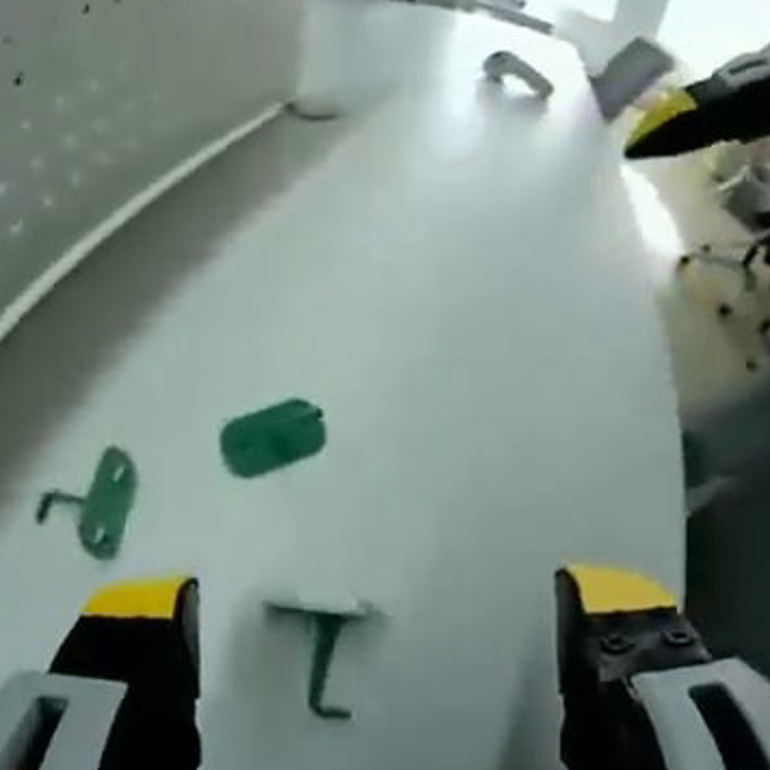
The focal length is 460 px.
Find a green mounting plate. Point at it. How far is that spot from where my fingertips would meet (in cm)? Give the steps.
Where the fingertips would meet: pixel (362, 539), depth ~ 12.4 cm
Green mounting plate: pixel (282, 433), depth ~ 18.2 cm
Forward = object depth - fingertip depth = 18.2 - 12.4 = 5.8 cm
Right of the fingertips ~ -3.3 cm
Down from the fingertips ~ -2.2 cm
Total distance = sqrt(forward**2 + right**2 + down**2) = sqrt(5.8**2 + (-3.3)**2 + (-2.2)**2) = 7.0 cm
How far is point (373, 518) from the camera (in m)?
0.17
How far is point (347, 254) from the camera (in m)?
0.28
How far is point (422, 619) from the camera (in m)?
0.15
